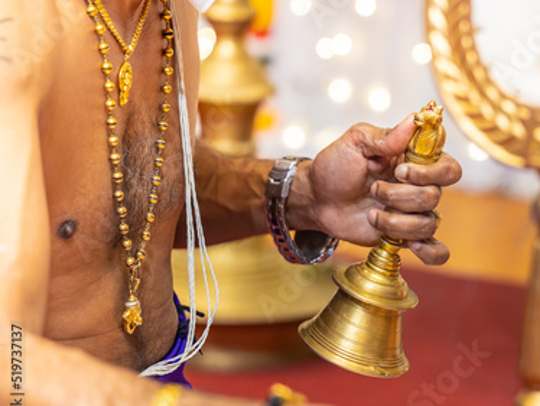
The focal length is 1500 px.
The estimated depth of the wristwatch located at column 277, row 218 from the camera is 1206 mm.
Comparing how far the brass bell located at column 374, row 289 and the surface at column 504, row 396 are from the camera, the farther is the surface at column 504, row 396.
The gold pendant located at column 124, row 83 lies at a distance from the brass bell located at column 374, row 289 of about 233 mm.
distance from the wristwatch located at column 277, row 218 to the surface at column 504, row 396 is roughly 708 mm
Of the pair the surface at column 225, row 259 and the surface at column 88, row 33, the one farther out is the surface at column 225, row 259.
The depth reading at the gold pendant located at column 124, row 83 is 1071 mm.
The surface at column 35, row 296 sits 916 mm from the camera.
